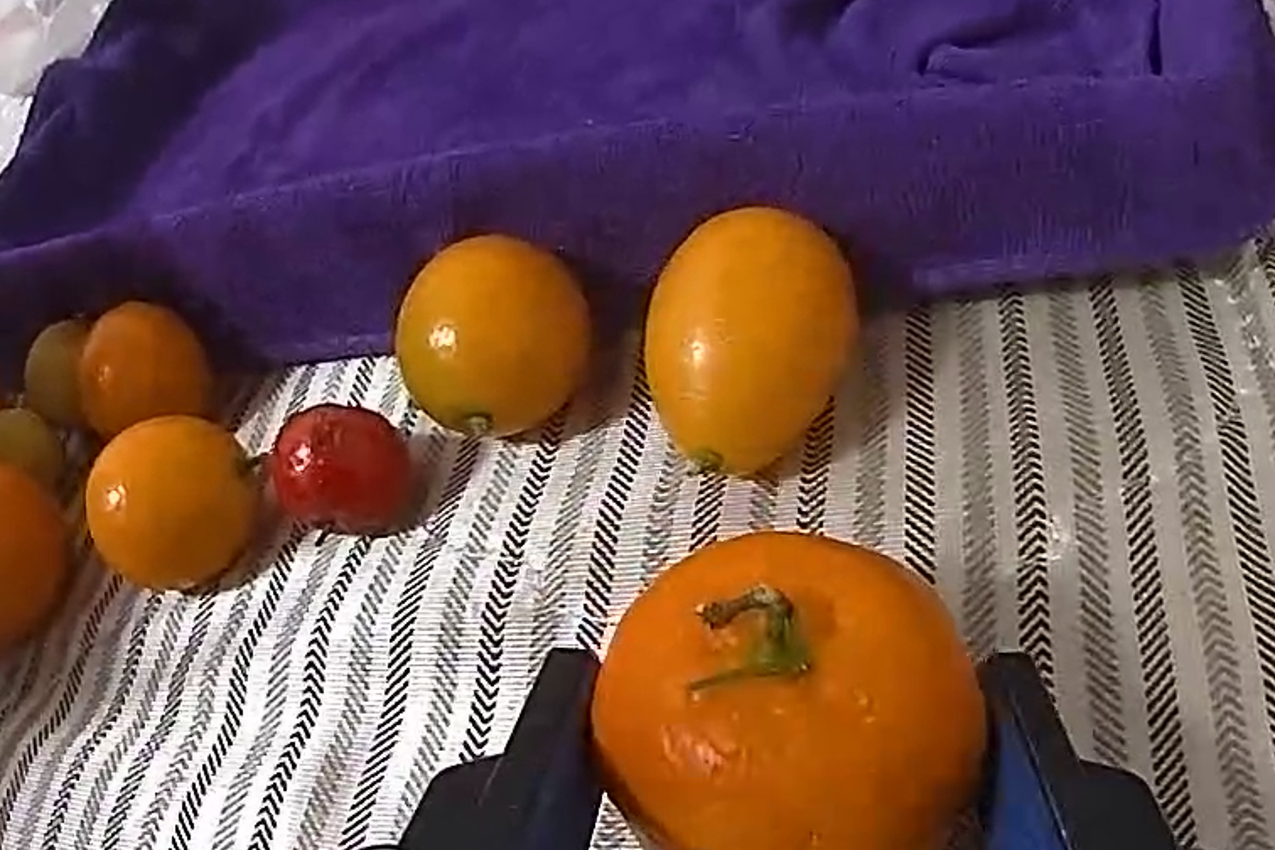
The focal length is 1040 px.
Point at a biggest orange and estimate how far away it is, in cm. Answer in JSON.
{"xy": [783, 700], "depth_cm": 9.7}
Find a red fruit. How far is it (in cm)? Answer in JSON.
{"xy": [343, 464], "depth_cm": 16.0}
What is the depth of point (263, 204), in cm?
18.1
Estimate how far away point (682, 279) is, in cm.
15.4
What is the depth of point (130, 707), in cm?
15.6
